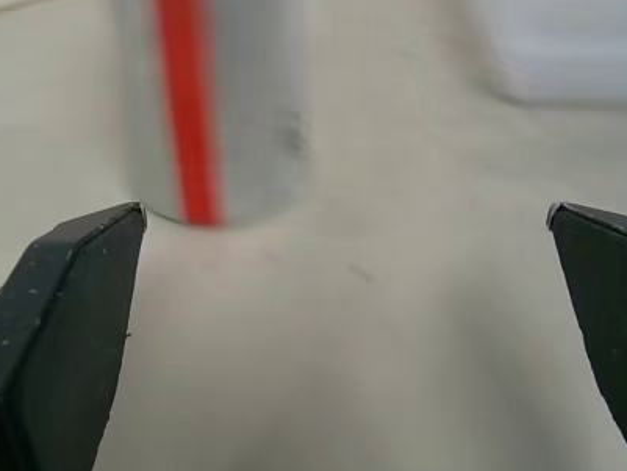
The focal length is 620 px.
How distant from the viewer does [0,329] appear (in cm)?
6.4

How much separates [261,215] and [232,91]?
3.8 centimetres

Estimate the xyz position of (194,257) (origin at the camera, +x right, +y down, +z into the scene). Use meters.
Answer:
(-0.029, 0.005, 0.150)

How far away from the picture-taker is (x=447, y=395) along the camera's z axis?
4.93 inches

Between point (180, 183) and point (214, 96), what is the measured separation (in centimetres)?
2.7

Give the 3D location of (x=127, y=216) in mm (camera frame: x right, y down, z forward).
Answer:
(-29, -3, 95)

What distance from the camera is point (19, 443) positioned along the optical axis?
6.2cm

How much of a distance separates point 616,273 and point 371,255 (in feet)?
0.224

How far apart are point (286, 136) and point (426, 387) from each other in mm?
65

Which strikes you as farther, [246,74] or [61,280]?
[246,74]

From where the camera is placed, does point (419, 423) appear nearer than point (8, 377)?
No

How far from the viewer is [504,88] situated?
0.646 feet

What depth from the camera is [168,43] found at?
122 mm

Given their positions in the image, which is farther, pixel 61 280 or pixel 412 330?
pixel 412 330

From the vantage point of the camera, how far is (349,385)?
0.416 ft

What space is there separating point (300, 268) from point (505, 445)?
0.058 metres

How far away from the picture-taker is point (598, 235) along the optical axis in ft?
0.307

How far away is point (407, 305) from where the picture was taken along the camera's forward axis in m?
0.140

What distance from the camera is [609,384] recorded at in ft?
0.292

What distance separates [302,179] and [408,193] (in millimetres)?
28

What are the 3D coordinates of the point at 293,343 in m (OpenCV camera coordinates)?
(-0.004, 0.023, 0.133)
